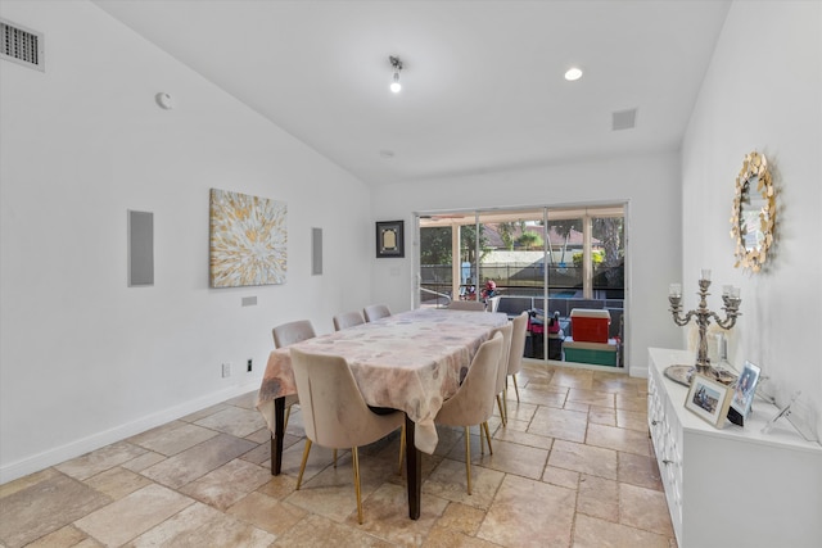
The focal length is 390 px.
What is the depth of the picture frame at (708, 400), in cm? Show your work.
Edges: (688, 391), (728, 409)
Actual size ≈ 18.4 cm
Size in the image = sqrt((728 - 688)^2 + (409 - 391)^2) = 44 px
Depth = focal length * actual size / size in the image = 390 * 18.4 / 44 = 163.1 cm
